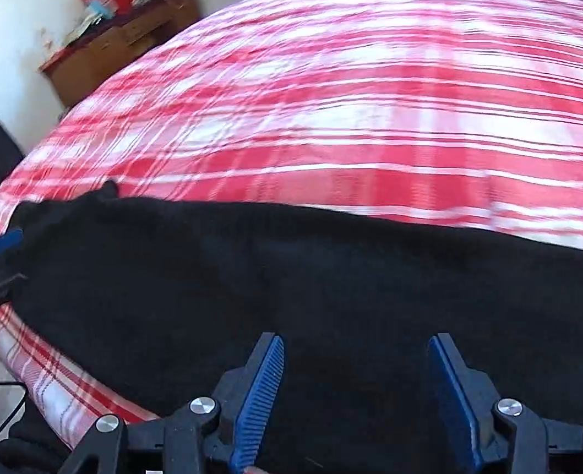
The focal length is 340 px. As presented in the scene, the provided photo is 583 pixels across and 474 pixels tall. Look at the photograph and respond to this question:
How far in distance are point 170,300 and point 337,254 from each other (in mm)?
116

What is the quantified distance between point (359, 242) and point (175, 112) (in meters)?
0.39

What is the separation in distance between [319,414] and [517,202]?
0.541ft

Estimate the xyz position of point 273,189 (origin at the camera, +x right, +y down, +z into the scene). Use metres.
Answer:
(-0.014, -0.036, 0.259)

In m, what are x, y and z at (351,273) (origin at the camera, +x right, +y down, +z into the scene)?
(0.032, 0.019, 0.177)

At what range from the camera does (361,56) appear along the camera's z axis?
1.333 ft

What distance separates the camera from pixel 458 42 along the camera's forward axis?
0.39 metres

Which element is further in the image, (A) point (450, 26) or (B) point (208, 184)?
(A) point (450, 26)

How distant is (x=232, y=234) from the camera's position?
0.23 m

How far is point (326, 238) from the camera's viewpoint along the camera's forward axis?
0.653 ft

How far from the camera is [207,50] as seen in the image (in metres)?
0.67

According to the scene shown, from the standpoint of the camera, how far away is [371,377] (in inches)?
5.32

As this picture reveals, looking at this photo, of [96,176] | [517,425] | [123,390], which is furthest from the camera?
[96,176]

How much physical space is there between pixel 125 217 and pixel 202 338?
15.9cm

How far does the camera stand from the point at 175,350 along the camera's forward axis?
0.622 ft

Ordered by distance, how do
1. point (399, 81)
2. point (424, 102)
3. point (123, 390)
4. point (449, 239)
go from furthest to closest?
point (399, 81), point (424, 102), point (123, 390), point (449, 239)

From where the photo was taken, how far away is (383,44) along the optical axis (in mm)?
422

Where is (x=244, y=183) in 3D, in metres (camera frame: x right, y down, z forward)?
(-0.040, -0.044, 0.280)

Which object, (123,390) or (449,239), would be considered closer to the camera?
(449,239)

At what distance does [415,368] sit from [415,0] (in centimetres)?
82.8

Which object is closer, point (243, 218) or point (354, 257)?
point (354, 257)

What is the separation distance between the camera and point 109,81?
75.0 cm
